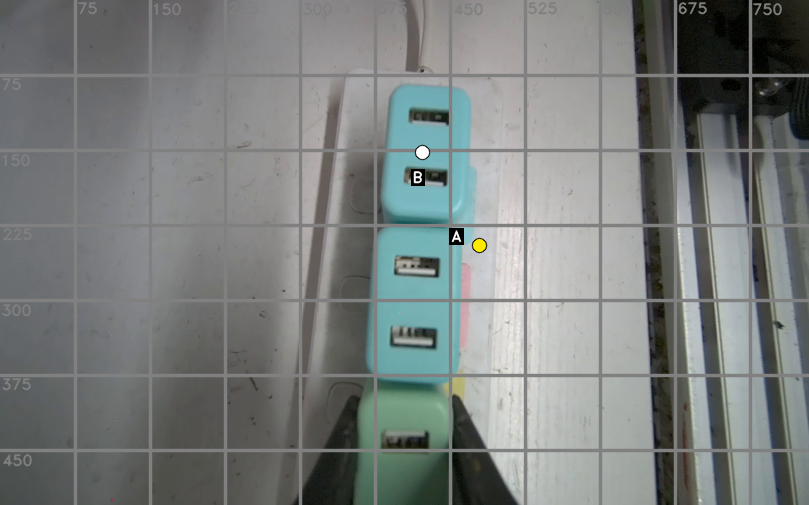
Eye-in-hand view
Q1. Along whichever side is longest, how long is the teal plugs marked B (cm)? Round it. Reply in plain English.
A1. Around 4 centimetres long.

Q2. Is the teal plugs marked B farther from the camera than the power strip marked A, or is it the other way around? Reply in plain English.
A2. the power strip

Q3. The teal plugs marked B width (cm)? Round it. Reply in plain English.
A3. 3 centimetres or so.

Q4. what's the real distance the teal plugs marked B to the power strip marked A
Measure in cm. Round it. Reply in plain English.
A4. About 7 centimetres, straight-line.

